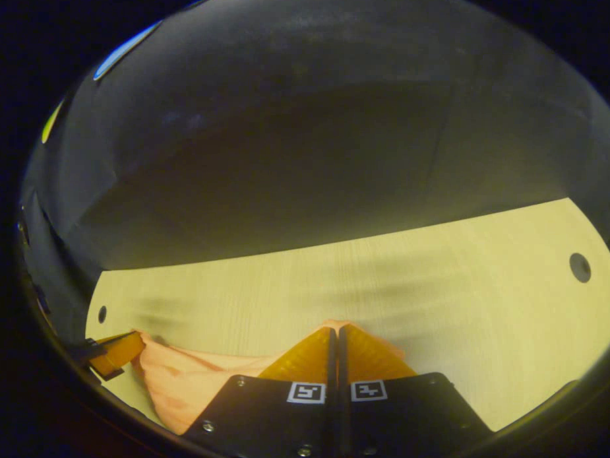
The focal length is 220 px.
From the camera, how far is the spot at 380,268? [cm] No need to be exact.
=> It's roughly 25 cm from the lens.
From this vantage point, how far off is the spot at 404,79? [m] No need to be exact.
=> It's 0.11 m away.
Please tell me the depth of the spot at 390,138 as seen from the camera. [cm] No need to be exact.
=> Approximately 16 cm.
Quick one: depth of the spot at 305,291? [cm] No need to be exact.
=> 25 cm, roughly.
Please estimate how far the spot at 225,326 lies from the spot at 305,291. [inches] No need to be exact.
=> Straight line: 5 in.
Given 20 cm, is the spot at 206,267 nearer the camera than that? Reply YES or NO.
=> NO.
